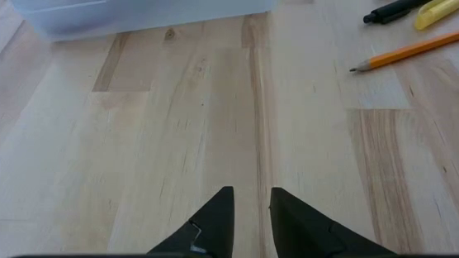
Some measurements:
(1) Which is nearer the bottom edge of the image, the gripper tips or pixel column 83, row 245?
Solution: Pixel column 83, row 245 is nearer the bottom of the image than the gripper tips.
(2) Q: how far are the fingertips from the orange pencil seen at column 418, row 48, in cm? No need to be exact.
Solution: Looks like 19 cm.
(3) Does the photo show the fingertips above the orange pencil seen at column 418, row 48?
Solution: No.
